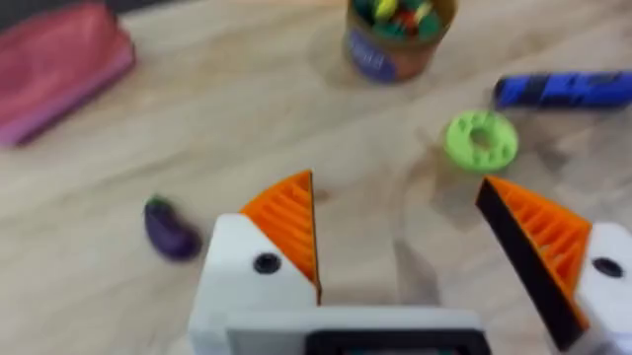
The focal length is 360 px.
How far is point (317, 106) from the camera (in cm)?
52.0
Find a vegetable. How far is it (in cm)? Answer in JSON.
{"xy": [171, 230], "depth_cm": 40.2}
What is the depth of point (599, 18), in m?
0.604
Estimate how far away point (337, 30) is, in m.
0.584
